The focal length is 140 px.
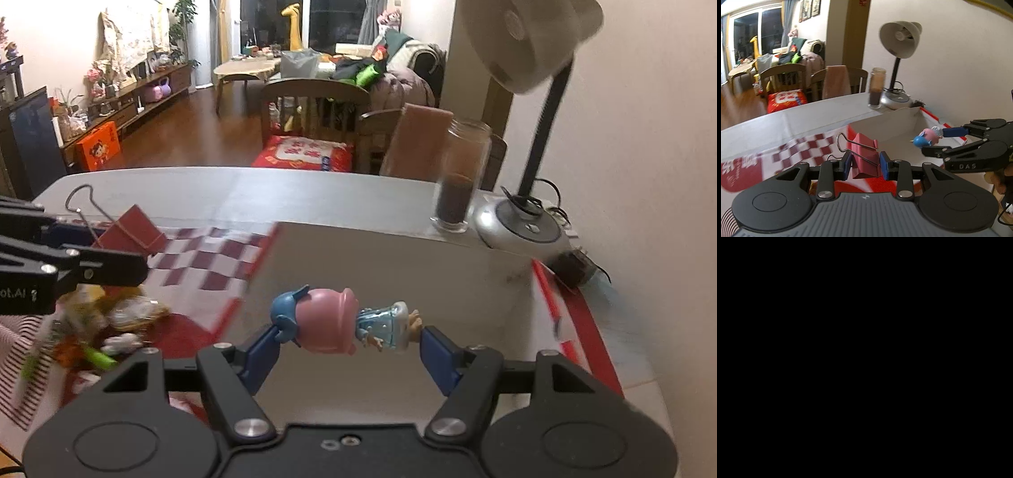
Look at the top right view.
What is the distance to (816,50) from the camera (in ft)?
5.569

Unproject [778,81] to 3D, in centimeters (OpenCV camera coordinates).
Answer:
(-110.9, -51.3, 142.8)

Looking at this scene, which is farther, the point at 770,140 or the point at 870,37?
the point at 870,37

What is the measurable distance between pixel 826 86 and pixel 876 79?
1.753 ft

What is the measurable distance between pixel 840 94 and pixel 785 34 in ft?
13.214

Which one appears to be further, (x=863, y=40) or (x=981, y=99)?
(x=863, y=40)

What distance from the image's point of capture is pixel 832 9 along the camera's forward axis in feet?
4.548

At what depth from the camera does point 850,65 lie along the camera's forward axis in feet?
7.122

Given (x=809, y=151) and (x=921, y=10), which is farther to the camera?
(x=921, y=10)

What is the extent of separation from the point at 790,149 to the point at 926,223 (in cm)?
40.9

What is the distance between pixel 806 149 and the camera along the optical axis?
365mm

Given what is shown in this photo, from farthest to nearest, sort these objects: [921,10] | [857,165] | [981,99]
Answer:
[921,10] → [981,99] → [857,165]

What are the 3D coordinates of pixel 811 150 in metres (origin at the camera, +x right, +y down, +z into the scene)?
(-0.156, 0.083, 0.368)

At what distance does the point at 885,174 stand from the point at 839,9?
7.075 ft

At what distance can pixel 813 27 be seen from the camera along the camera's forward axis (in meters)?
1.961

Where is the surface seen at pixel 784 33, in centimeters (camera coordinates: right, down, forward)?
(-254.1, -277.8, 304.8)

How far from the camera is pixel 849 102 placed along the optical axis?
2.044 ft

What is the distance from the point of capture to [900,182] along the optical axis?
72 mm

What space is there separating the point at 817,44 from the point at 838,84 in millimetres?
1176

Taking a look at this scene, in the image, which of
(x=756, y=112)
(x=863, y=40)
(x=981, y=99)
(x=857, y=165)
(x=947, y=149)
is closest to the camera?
(x=857, y=165)

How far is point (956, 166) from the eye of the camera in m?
0.127

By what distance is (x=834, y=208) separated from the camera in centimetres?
4.8

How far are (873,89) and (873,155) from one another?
43.7 cm
